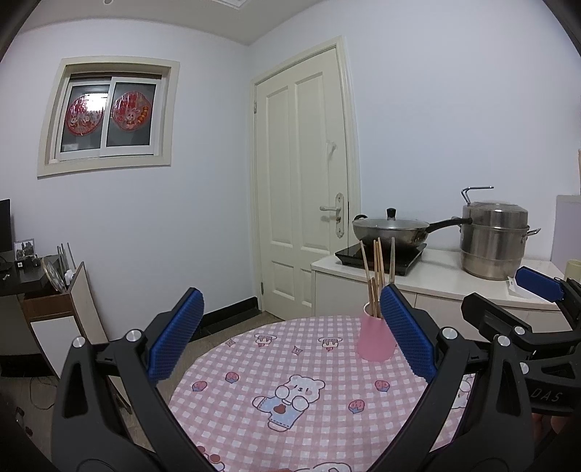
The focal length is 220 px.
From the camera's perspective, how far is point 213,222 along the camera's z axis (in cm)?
162.5

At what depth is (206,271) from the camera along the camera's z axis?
5.238 feet

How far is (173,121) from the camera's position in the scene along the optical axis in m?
1.324

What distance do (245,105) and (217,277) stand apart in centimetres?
146.0

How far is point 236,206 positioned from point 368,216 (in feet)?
3.435

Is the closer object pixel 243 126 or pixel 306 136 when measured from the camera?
pixel 306 136

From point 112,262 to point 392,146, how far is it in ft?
5.821

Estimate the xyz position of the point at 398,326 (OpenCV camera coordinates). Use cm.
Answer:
(4.9, 4.7, 8.7)

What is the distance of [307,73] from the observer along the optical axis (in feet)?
4.218

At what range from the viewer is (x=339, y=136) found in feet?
3.936

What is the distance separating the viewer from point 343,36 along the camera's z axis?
1.041 meters

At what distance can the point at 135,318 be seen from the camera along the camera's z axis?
118.7 cm

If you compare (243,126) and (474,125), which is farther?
(243,126)

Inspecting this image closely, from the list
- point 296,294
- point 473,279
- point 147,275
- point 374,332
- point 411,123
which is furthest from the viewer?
point 296,294

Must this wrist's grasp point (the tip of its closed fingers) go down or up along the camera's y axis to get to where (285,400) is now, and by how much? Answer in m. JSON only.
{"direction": "down", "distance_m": 0.255}

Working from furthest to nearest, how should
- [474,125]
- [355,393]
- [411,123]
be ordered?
[411,123] > [474,125] > [355,393]

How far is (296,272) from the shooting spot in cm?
157.1

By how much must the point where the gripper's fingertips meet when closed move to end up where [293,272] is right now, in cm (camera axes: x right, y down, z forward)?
(0.9, 31.3, 146.1)

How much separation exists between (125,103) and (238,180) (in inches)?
44.41

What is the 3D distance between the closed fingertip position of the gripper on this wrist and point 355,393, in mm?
314

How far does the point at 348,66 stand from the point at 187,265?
170.3 cm

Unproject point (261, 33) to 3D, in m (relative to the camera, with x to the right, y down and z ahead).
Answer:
(-0.280, -1.753, 1.512)

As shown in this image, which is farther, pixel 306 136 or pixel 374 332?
pixel 306 136

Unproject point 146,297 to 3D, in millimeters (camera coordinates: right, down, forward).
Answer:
(-1008, 511, 1262)

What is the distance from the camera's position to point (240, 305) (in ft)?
5.968

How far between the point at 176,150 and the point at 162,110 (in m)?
0.346

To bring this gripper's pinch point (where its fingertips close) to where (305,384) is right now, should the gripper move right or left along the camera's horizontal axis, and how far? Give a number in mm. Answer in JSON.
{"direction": "right", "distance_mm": 23}
